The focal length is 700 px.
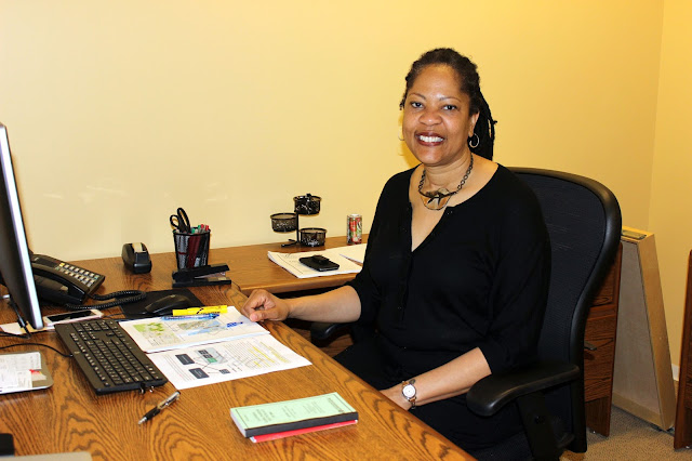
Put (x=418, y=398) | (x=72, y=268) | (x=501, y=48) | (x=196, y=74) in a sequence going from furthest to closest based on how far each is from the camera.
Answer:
(x=501, y=48) > (x=196, y=74) > (x=72, y=268) > (x=418, y=398)

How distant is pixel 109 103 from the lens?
8.05ft

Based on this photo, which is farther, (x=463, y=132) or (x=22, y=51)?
(x=22, y=51)

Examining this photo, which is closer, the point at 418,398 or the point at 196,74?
the point at 418,398

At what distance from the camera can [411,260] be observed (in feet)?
5.84

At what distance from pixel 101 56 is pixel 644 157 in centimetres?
269

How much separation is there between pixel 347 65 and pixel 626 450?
1.87 m

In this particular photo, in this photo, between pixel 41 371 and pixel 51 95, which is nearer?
pixel 41 371

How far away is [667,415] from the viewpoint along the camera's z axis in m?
2.86

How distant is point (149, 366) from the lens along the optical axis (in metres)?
1.39

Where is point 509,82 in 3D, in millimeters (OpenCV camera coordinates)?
(750, -676, 3205)

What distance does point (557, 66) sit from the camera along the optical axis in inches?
130

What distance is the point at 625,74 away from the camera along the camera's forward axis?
11.4 feet

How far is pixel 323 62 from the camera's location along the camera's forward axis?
2781 millimetres

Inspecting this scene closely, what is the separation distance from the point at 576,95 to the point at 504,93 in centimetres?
43

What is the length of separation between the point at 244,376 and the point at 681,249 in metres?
2.86

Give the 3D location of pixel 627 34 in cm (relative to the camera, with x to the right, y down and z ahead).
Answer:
(139, -97, 344)

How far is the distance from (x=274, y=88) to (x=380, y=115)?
19.2 inches

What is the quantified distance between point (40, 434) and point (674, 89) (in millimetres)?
3361

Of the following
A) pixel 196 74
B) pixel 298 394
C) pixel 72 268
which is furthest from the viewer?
pixel 196 74

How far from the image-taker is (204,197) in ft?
8.74

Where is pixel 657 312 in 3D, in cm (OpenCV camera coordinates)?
(126, 33, 284)

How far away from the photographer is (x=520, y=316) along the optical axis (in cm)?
158
